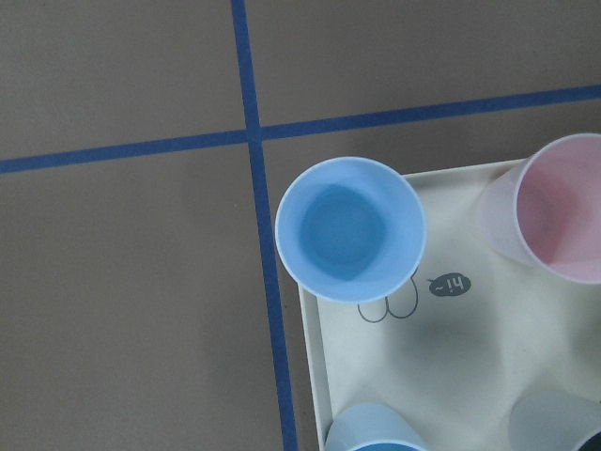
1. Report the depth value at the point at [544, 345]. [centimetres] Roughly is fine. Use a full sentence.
The z-distance from the camera to the point at [544, 345] is 29 centimetres.
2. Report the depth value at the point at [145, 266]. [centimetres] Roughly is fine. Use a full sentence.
The z-distance from the camera to the point at [145, 266] is 31 centimetres.
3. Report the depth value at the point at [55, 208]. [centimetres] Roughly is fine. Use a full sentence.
The z-distance from the camera to the point at [55, 208] is 31 centimetres.
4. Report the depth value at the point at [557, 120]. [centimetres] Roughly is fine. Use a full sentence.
The z-distance from the camera to the point at [557, 120] is 30 centimetres.
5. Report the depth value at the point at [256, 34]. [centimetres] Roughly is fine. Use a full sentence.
The z-distance from the camera to the point at [256, 34] is 31 centimetres.
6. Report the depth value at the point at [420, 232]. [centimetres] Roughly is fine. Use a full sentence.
The z-distance from the camera to the point at [420, 232] is 22 centimetres.
